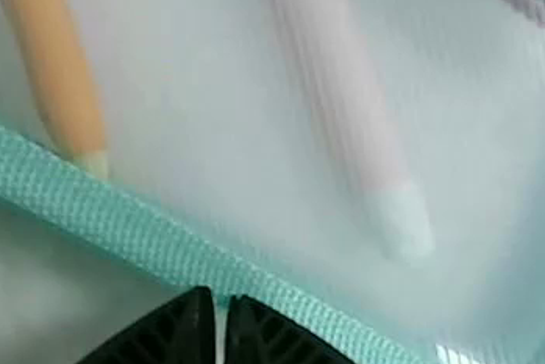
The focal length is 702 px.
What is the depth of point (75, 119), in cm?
14.3
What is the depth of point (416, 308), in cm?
15.8
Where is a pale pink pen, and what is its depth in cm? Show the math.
Pixel: (331, 62)
Edge pixels: (297, 69), (365, 46)
Apparent size = sqrt((365 - 297)^2 + (69 - 46)^2) = 72 px
Physical size: about 1.7 cm
Depth = focal length * physical size / apparent size = 702 * 1.7 / 72 = 16.6 cm
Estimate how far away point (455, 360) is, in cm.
16.0
